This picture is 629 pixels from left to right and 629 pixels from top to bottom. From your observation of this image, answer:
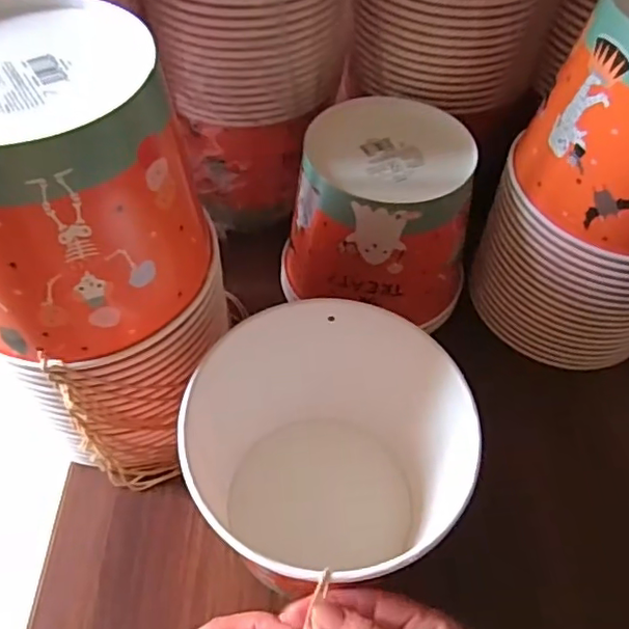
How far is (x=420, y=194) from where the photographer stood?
1.370 feet

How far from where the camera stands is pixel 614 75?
1.148 feet

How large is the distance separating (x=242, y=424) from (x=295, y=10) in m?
0.299

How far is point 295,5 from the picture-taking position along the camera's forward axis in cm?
41.8

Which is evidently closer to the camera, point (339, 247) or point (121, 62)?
point (121, 62)

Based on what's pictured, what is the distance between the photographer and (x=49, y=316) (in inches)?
11.92

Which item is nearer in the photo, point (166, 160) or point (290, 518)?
point (166, 160)

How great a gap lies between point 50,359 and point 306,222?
223 millimetres

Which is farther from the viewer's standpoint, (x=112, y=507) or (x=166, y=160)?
(x=112, y=507)

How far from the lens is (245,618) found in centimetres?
28.7

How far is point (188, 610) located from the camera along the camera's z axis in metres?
0.387

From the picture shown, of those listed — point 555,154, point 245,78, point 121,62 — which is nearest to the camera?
point 121,62

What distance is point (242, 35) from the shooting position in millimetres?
420

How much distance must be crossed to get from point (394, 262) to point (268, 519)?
0.212 metres

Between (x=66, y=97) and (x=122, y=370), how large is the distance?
15.2 cm

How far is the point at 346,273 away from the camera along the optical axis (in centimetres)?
47.0

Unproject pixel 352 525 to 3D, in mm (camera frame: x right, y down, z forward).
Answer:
(28, 153, 429)

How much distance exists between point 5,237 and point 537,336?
1.353ft

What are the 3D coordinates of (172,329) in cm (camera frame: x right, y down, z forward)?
(-8.5, 0.9, 35.6)

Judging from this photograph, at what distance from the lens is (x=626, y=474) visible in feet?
1.550

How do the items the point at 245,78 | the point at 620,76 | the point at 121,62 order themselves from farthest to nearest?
the point at 245,78, the point at 620,76, the point at 121,62

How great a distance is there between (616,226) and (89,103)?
332 millimetres

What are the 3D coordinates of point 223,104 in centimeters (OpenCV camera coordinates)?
(-7.1, -16.5, 46.5)
